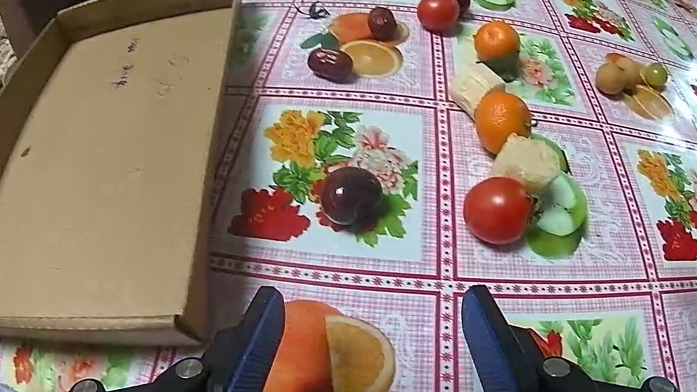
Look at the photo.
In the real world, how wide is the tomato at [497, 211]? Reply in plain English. Maybe 3.1 centimeters.
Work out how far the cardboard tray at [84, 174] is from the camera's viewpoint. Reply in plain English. 18.7 centimeters from the camera.
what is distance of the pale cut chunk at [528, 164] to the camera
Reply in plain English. The camera is 17.2 centimeters from the pale cut chunk at [528, 164].
